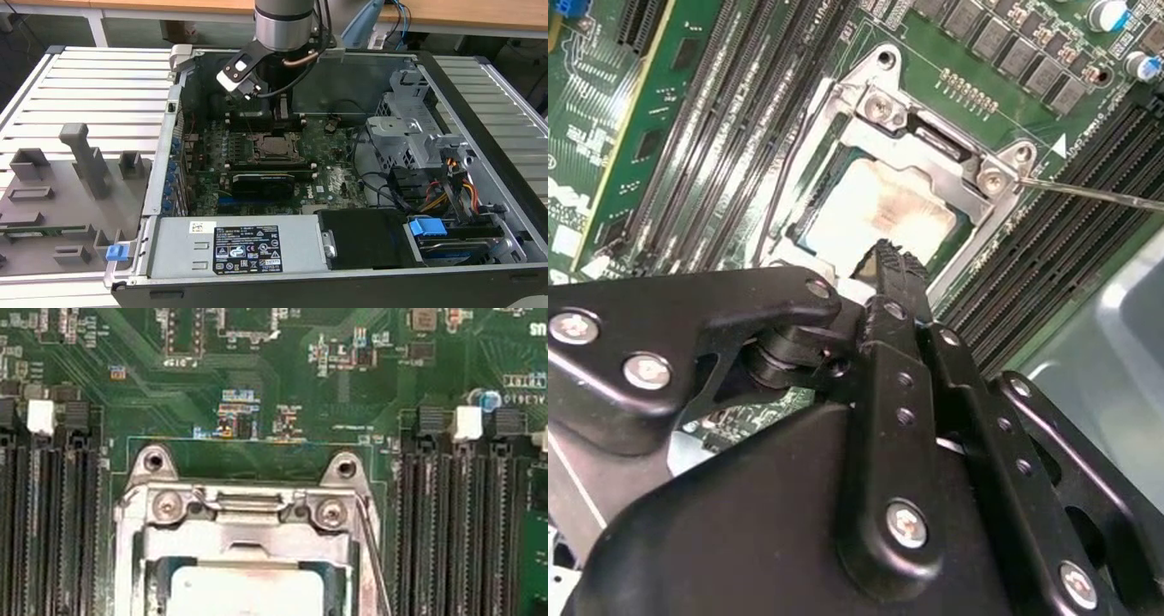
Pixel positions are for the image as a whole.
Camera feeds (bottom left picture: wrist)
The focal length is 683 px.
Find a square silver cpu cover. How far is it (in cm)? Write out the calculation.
Position in the image: (186, 529)
Edge pixels: (116, 574), (375, 578)
Apparent size = sqrt((375 - 116)^2 + (578 - 574)^2) = 259 px
True size ≈ 7.4 cm
Distance from the camera = focal length * true size / apparent size = 683 * 7.4 / 259 = 19.5 cm
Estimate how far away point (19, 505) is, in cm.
19.4
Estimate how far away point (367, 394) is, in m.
0.198
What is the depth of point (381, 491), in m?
0.197
